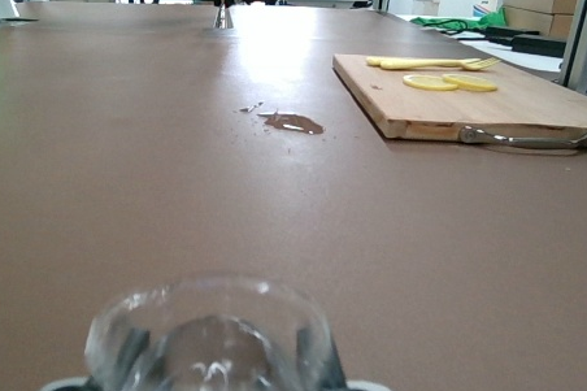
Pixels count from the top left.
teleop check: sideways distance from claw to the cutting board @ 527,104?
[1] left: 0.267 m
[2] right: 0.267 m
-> 2
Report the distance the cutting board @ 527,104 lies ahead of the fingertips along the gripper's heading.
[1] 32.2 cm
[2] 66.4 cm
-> 1
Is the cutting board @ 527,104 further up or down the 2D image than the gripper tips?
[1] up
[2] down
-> 1
